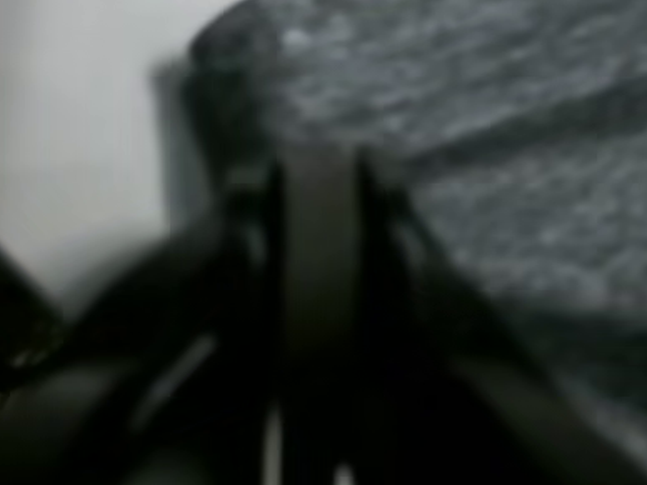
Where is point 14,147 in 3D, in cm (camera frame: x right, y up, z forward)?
(-4.3, 1.3, 12.5)

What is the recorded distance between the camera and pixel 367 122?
0.445 feet

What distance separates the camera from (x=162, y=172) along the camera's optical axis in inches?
5.09

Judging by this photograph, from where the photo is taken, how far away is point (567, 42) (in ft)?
0.49

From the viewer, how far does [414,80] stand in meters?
0.14

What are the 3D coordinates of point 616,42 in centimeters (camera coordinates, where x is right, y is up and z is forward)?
(4.8, 3.3, 15.1)

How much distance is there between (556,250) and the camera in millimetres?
139

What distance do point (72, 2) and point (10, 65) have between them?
13mm

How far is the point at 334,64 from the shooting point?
0.14m

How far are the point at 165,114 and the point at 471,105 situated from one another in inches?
1.84

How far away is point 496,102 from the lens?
14.3cm

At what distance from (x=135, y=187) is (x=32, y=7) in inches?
1.18

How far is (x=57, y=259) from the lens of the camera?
0.12m

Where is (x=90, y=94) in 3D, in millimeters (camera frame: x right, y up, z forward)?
(-33, 21, 129)

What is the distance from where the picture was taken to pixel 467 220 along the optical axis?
0.14 m
